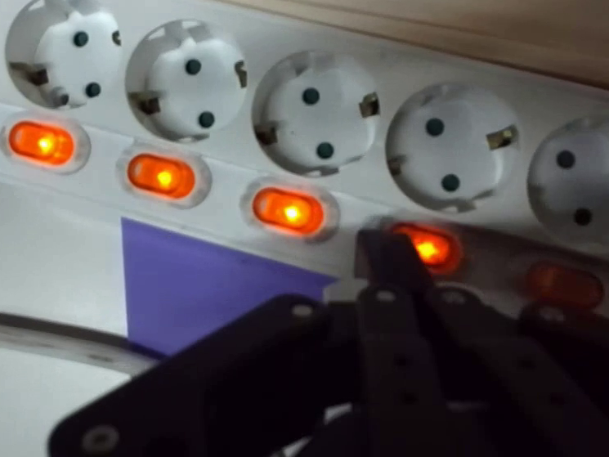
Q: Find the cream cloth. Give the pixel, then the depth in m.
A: No cream cloth visible.
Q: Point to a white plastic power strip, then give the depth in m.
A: (361,194), 0.180 m
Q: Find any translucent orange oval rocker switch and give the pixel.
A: (435,248)
